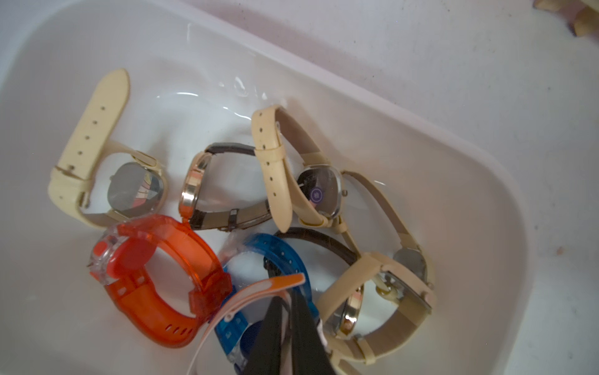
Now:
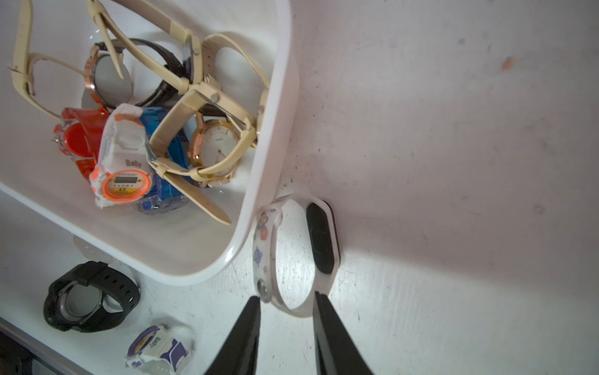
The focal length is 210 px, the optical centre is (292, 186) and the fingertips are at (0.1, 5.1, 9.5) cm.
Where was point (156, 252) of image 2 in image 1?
out of view
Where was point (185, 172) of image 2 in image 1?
[357, 358]
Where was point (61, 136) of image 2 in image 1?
[109, 257]
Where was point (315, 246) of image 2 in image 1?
out of view
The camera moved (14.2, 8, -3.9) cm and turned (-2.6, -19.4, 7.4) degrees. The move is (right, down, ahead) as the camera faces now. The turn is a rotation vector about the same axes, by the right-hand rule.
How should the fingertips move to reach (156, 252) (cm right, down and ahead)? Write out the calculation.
In image 1: out of view, so can't triangulate
Depth ≈ 12.5 cm
Right of the camera ≈ -8.1 cm
Down from the camera ≈ 3.6 cm
From the fingertips = (right, down, depth) − fingertips = (-8.1, 3.6, 12.5) − (0.1, 5.1, 9.5) = (-8.2, -1.5, 3.0) cm
Between the fingers? no
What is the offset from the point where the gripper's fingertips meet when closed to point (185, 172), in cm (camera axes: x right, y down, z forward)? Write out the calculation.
In image 1: (357, 358)
Lens distortion: small
With the camera's turn undone = (357, 358) rotated by (2.6, 19.4, -7.4) degrees = (470, 360)
Disparity in x = 470 − 185 = 285 px
Pixels from centre = 470 − 292 = 178 px
Depth = (focal length × move right − pixels from centre × move ahead) / disparity = (210 × 14.2 − 178 × (-3.9)) / 285 = (2982 − (-694.2)) / 285 = 3676.2 / 285 = 12.9 cm
Right of the camera = (x − centre x) × depth / focal length = (185 − 292) × 12.9 / 210 = -6.6 cm
Down from the camera = (y − centre y) × depth / focal length = (172 − 186) × 12.9 / 210 = -0.9 cm
From the fingertips = (right, down, depth) − fingertips = (-6.6, -0.9, 12.9) − (0.1, 5.1, 9.5) = (-6.7, -6.0, 3.4) cm
Between the fingers? no
